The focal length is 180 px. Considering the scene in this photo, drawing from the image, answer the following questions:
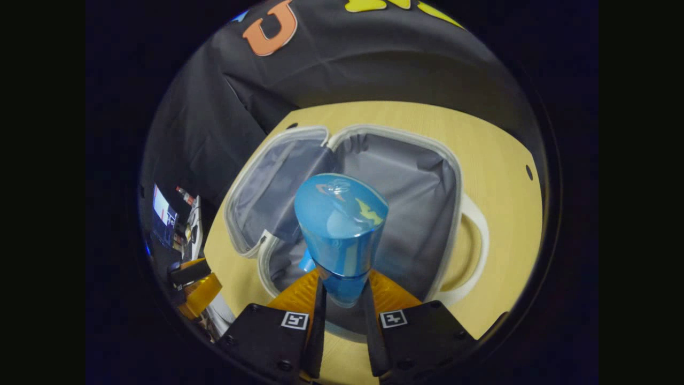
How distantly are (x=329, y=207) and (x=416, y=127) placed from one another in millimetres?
434

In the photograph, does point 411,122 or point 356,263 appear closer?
point 356,263

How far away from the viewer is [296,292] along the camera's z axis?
10.2 centimetres

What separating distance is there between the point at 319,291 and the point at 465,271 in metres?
0.25

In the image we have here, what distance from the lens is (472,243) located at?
225 mm

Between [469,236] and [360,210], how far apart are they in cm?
27.8

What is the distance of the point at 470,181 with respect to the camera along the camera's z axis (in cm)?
26.0

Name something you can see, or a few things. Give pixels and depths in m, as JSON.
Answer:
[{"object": "blue bottle", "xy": [341, 235], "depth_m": 0.061}]

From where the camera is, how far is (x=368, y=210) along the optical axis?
0.216ft

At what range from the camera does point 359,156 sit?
0.35 m

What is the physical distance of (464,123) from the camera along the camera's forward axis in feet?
1.06

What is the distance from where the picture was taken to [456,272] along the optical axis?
0.22 m

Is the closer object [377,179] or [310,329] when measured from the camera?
[310,329]

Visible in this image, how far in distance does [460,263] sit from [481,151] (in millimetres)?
282

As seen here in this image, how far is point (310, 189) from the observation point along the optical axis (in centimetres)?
7.4

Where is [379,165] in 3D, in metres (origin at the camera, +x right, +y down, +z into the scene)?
(0.085, -0.098, 0.333)

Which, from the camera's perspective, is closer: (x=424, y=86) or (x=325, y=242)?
(x=325, y=242)

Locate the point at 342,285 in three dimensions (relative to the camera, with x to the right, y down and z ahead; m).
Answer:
(0.003, 0.049, 0.092)
